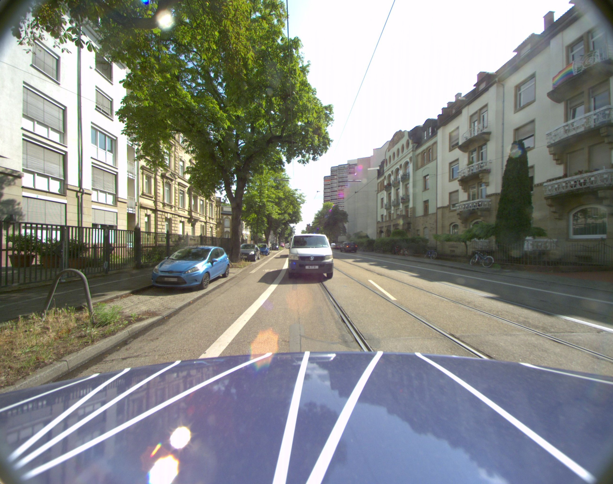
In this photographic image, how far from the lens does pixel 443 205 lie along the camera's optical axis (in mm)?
25947

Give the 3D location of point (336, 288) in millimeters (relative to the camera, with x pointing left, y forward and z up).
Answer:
(-1023, 7715, -1568)

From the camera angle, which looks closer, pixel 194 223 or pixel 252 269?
pixel 252 269

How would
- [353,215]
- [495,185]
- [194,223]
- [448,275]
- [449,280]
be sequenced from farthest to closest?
[353,215], [194,223], [495,185], [448,275], [449,280]

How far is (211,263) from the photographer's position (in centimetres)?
806

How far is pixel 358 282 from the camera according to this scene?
343 inches

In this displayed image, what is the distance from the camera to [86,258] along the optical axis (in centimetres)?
1138

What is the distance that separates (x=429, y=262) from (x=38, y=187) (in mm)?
25528

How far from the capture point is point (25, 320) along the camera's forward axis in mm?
4332

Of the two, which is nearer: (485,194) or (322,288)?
(322,288)

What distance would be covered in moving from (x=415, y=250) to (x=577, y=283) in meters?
18.0

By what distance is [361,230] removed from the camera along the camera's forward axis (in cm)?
5832

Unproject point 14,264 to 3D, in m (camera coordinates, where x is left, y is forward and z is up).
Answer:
(8.42, 6.17, -0.56)

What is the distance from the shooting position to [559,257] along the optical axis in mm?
14401

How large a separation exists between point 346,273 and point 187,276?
7330 mm

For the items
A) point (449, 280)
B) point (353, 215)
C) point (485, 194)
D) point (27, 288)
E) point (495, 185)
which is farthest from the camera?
point (353, 215)

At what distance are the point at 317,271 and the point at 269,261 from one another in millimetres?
11587

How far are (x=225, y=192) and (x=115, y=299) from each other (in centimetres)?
822

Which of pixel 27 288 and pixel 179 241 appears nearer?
pixel 27 288

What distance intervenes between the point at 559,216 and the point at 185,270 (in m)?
22.0

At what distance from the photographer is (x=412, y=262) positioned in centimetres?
1778

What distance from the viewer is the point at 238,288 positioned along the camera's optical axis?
8.33m

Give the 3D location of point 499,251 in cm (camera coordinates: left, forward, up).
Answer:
(-1189, 1333, -46)
